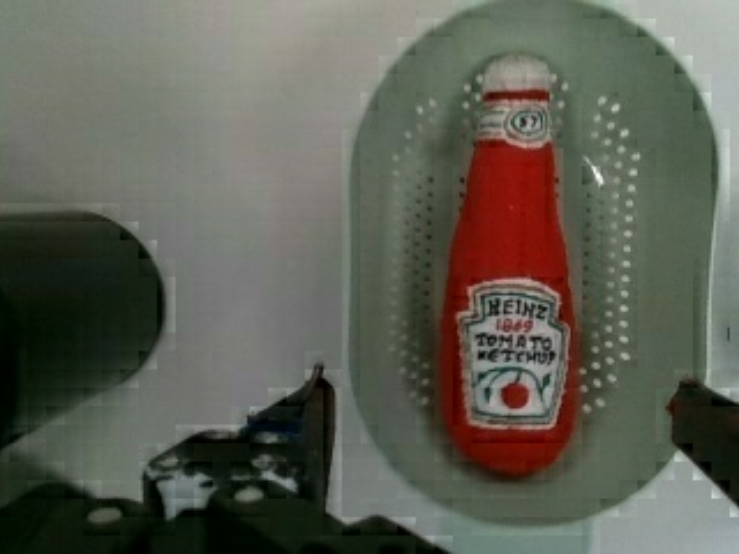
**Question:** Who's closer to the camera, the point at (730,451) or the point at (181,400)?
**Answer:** The point at (730,451)

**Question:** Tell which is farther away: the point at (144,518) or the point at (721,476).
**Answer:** The point at (721,476)

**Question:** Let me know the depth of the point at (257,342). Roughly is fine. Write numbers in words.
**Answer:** Thirty-nine centimetres

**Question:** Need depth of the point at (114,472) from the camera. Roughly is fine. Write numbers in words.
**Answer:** Thirty-eight centimetres

